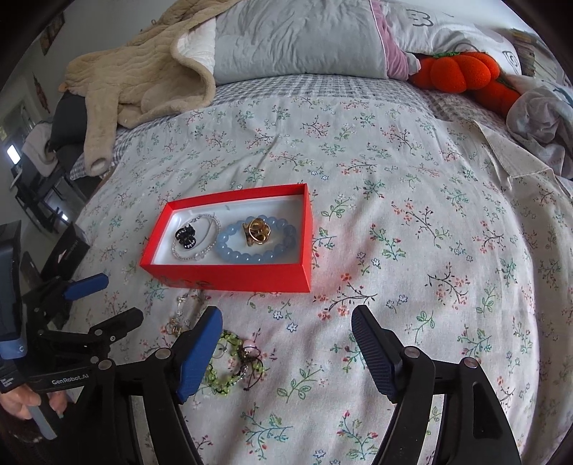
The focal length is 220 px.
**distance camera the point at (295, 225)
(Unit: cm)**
Approx. 20.4 centimetres

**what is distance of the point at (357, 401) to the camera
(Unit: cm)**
Approx. 15.0 centimetres

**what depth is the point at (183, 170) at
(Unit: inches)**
Approx. 14.9 inches

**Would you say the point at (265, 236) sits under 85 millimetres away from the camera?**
No

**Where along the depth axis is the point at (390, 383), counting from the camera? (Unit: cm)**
Approx. 6.3 centimetres

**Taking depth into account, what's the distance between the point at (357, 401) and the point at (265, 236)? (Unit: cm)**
Approx. 17.0 centimetres

